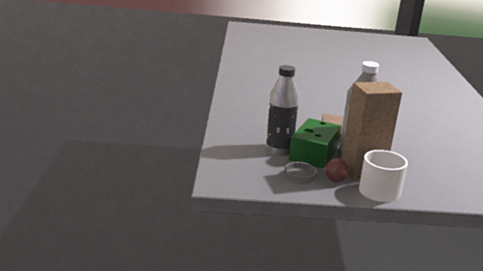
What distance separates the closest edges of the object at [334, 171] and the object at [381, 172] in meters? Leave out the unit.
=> 0.02
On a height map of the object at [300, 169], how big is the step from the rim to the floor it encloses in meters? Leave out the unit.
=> 0.01
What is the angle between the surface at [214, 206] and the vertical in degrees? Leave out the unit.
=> 0
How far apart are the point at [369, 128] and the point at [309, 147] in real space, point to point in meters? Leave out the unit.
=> 0.13
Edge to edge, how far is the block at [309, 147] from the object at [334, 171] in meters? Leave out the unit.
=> 0.03
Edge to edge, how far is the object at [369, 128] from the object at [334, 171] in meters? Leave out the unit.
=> 0.01
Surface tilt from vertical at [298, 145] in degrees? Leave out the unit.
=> 0
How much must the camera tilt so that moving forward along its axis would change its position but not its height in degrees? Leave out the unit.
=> 25
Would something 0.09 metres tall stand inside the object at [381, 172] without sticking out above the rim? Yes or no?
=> no
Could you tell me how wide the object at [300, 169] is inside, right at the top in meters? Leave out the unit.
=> 0.05
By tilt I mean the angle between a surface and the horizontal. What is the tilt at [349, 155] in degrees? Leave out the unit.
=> 90
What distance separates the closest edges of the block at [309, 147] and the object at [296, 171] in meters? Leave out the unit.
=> 0.02
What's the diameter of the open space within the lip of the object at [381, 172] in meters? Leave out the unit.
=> 0.07
